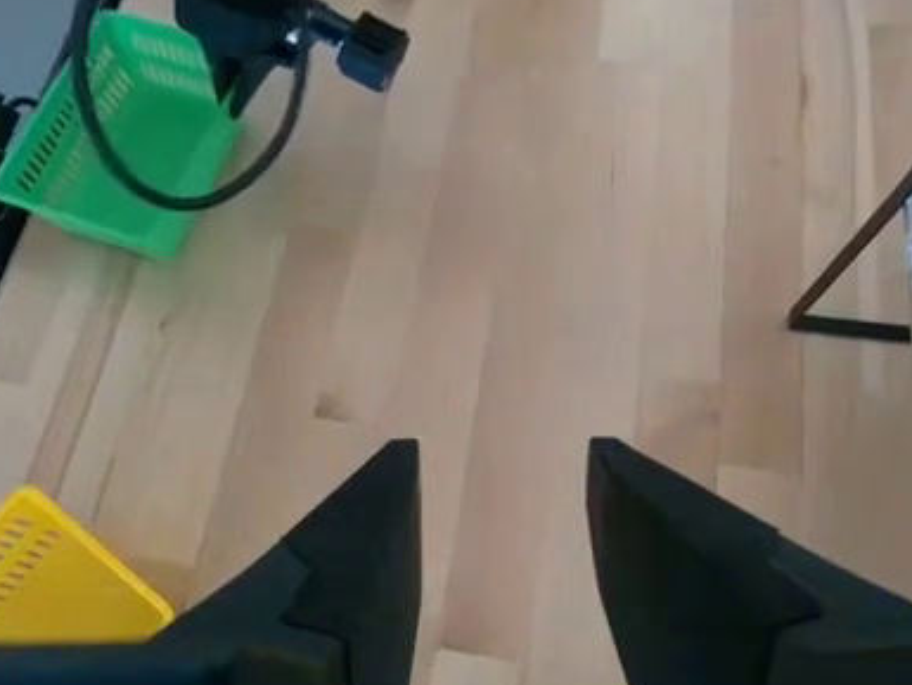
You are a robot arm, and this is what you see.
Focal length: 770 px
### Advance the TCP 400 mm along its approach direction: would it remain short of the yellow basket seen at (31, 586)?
No.

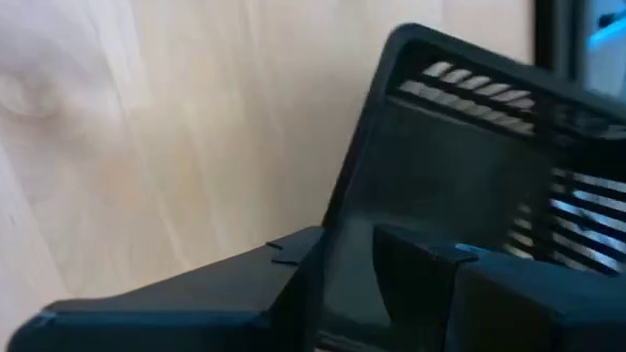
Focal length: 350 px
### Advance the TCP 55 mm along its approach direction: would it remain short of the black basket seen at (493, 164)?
Yes.

